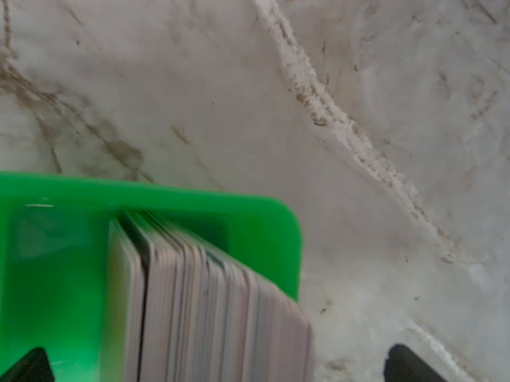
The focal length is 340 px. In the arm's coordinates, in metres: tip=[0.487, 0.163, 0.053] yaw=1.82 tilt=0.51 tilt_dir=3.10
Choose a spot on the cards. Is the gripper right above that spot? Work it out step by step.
Cards: at (215, 344)
Where the gripper would land: (216, 365)
Offset right in the picture ≈ -0.003 m
Offset up in the picture ≈ 0.015 m
Picture right, in the arm's axes = (cos(yaw), sin(yaw)) = (cos(1.82), sin(1.82)) = (-0.247, 0.969)
Picture up, in the arm's axes = (-sin(yaw), cos(yaw)) = (-0.969, -0.247)
Move = offset right × picture right + offset up × picture up = -0.003 × (-0.247, 0.969) + 0.015 × (-0.969, -0.247) = (-0.014, -0.007) m
Goal = tip + move = (0.487, 0.163) + (-0.014, -0.007) = (0.473, 0.156) m
Distance to move = √((-0.014)² + (-0.007)²) = 0.016 m
Lined up (within 0.02 m)? 0.016 < 0.02, so yes
